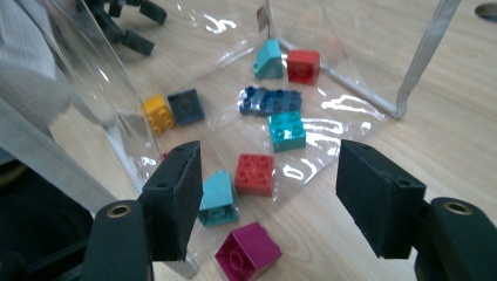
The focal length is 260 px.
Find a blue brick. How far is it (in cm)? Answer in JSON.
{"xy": [287, 130], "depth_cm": 23.8}
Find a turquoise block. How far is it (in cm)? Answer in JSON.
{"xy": [218, 212], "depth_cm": 20.7}
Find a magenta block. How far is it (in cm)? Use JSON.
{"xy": [249, 252], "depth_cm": 17.3}
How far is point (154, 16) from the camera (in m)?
0.41
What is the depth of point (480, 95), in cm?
25.7
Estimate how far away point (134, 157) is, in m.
0.26
